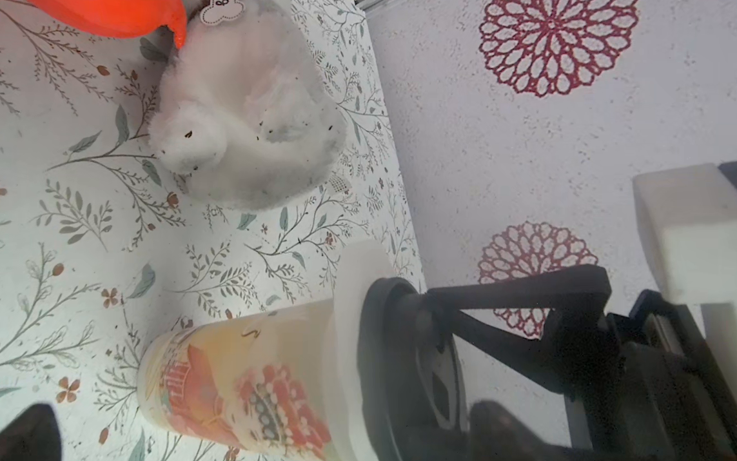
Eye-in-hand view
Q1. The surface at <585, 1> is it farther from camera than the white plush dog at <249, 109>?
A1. yes

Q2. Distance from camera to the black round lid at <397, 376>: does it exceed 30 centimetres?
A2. no

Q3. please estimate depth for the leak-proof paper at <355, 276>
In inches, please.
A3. 8.5 inches

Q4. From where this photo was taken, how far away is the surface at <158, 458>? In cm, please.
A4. 27.6 centimetres

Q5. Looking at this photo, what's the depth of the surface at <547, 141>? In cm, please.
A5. 75.4 centimetres

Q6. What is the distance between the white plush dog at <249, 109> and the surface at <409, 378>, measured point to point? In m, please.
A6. 0.170 metres

